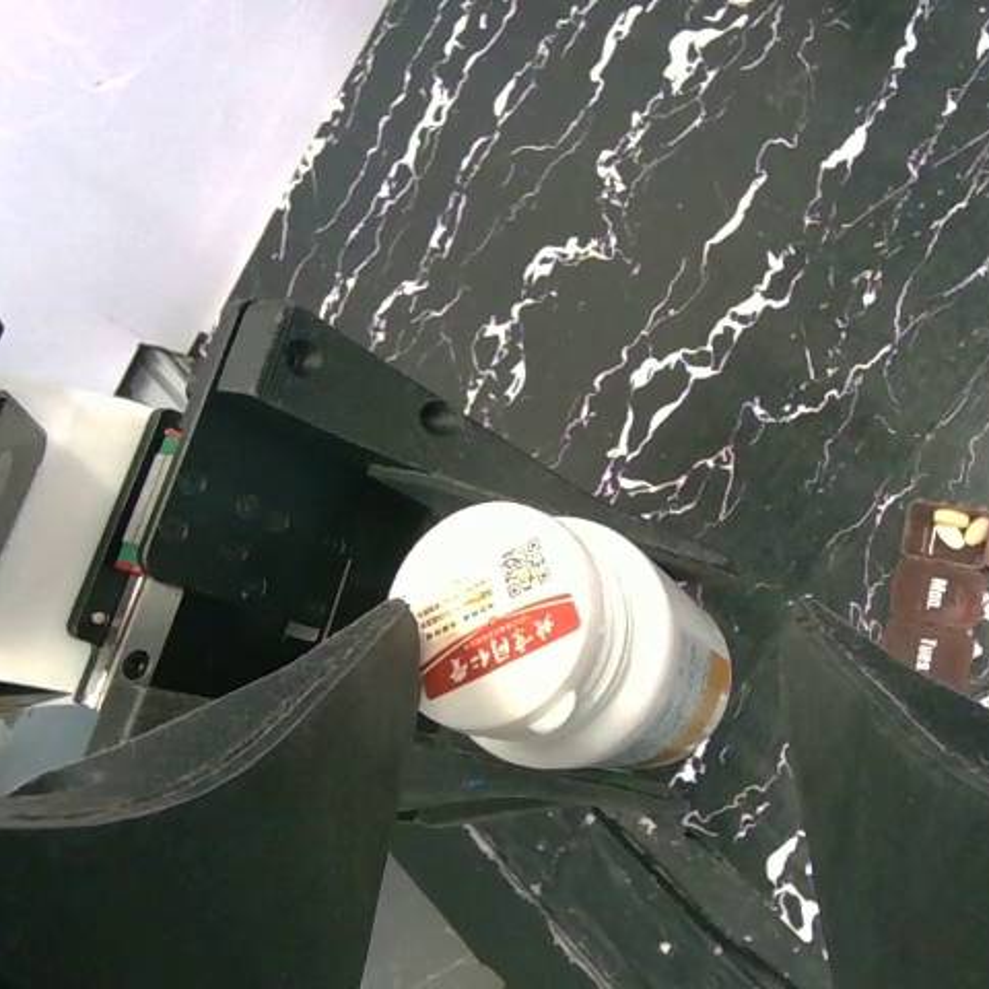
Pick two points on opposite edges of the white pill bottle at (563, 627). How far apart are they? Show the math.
Actual size ~ 4.8 cm
Endpoints: (529, 767), (589, 523)
Size in pixels = sqrt((589 - 529)**2 + (767 - 523)**2) = 251 px
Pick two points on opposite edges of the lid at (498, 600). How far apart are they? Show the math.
Actual size ~ 3.8 cm
Endpoints: (475, 508), (529, 719)
Size in pixels = sqrt((529 - 475)**2 + (719 - 508)**2) = 218 px
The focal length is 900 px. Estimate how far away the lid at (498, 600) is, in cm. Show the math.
Depth = focal length * actual size / size in pixels = 900 * 3.8 / 218 = 15.7 cm
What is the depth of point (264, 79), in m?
0.659
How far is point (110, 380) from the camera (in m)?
0.718
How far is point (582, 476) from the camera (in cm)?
53.2
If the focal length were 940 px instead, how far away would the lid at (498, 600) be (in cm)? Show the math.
Depth = focal length * actual size / size in pixels = 940 * 3.8 / 218 = 16.4 cm
